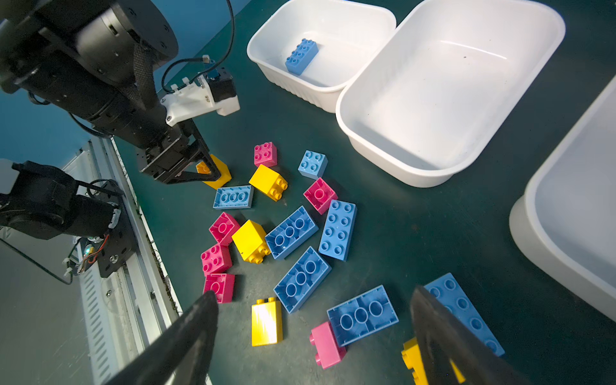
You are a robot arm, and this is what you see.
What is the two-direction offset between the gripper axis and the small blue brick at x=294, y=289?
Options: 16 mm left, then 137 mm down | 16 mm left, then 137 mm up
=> 16 mm left, then 137 mm down
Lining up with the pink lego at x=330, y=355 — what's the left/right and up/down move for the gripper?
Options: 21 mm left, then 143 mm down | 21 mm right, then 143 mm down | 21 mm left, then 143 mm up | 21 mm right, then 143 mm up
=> 21 mm right, then 143 mm down
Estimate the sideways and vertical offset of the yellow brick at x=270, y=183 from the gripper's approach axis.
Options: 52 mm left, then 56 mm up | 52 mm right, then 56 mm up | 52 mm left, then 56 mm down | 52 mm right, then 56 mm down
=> 52 mm left, then 56 mm down
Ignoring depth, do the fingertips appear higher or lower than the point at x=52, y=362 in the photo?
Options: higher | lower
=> higher
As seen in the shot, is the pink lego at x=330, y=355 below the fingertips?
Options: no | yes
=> yes
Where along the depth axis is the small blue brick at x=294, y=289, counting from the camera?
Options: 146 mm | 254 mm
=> 254 mm
